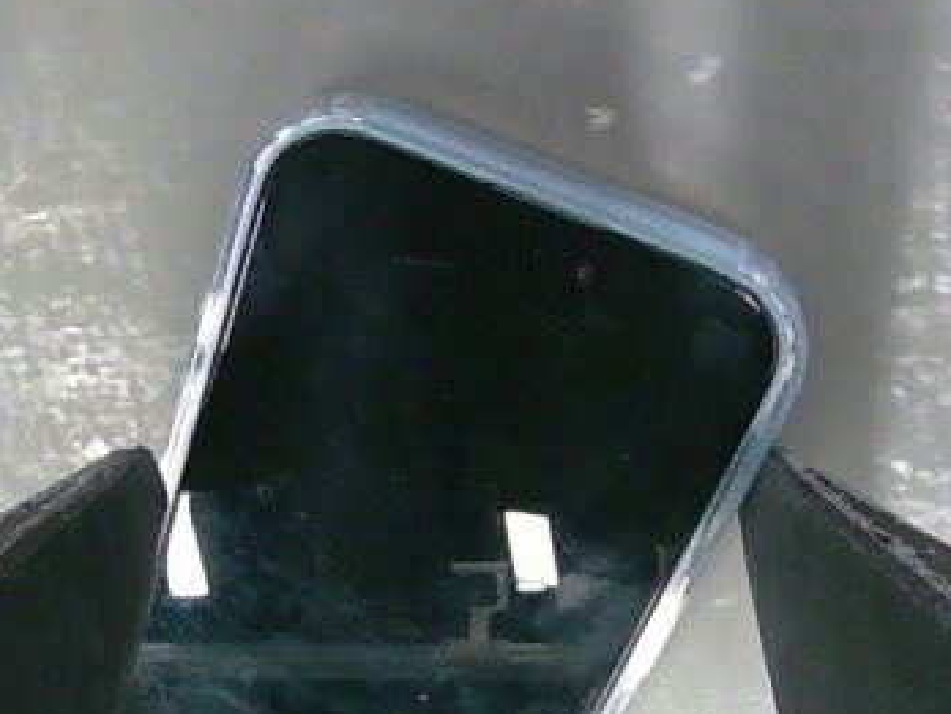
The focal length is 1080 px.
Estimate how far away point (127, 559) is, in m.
0.133
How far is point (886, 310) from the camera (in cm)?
14.0
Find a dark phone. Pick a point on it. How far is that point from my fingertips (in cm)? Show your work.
Where the fingertips would meet: pixel (448, 469), depth ~ 14.9 cm
Dark phone: pixel (485, 403), depth ~ 14.2 cm
Ahead = object depth - fingertip depth = 14.2 - 14.9 = -0.7 cm
Right of the fingertips ~ 0.5 cm
Down from the fingertips ~ -1.0 cm
Distance = sqrt(ahead**2 + right**2 + down**2) = sqrt((-0.7)**2 + 0.5**2 + (-1.0)**2) = 1.3 cm
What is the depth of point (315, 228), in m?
0.137
